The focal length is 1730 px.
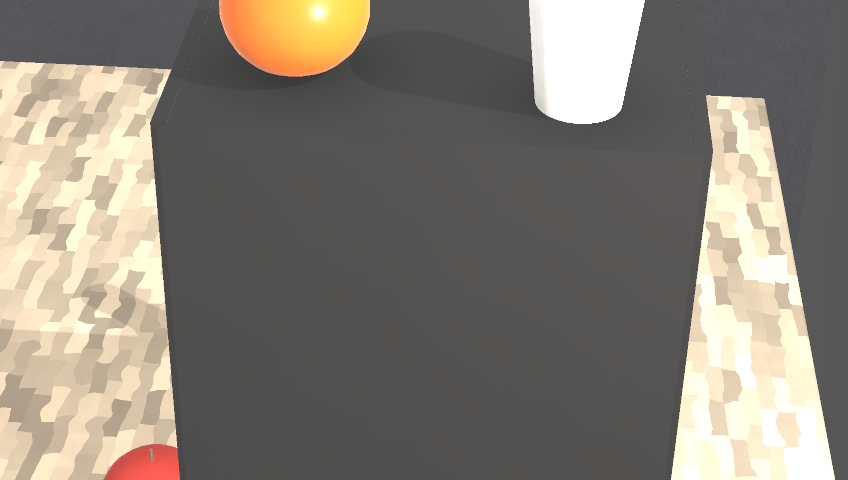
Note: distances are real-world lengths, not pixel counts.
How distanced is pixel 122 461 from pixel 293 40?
1.634 ft

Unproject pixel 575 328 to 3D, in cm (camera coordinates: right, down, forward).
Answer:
(8.2, 4.8, 93.3)

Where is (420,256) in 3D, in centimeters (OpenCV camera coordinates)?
(-0.2, 0.9, 91.4)

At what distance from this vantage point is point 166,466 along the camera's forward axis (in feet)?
4.156

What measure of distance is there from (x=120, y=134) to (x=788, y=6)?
8.785 ft

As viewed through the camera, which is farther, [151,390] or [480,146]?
[151,390]

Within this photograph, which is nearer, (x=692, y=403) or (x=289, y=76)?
(x=289, y=76)

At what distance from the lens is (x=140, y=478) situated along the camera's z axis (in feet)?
4.126

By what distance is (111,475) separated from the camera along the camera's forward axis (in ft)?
4.174

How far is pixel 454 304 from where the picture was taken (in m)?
0.930

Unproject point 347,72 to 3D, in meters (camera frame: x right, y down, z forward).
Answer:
(-0.041, -0.090, 0.932)

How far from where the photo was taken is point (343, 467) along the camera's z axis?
1000mm

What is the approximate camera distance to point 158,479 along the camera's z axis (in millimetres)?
1258

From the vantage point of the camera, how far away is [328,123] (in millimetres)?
887

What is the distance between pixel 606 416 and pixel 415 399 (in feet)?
0.350

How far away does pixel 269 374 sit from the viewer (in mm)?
966

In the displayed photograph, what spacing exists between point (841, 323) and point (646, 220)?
0.877 m

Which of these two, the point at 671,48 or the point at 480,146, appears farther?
the point at 671,48

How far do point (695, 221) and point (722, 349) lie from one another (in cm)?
64.6

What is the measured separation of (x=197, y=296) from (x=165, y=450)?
37.2 cm

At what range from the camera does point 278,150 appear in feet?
2.898

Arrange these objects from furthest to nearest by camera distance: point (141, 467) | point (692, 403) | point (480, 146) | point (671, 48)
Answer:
point (692, 403), point (141, 467), point (671, 48), point (480, 146)

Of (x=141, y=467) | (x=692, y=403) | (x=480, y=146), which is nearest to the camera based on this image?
(x=480, y=146)
